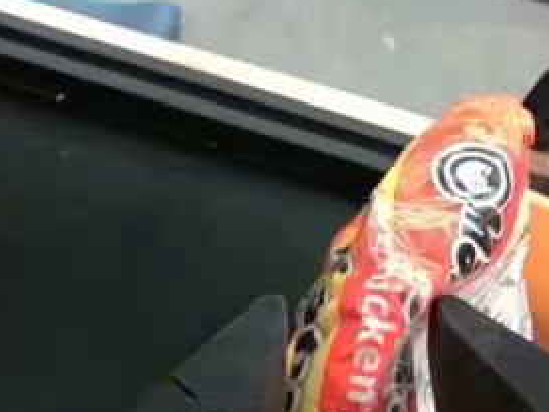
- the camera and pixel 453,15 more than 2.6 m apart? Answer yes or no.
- no
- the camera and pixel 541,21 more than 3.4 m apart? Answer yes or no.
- no
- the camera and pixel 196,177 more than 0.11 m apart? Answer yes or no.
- yes
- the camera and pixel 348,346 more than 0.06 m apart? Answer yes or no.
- yes
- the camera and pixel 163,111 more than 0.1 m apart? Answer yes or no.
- yes
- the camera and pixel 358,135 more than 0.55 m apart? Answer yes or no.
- no
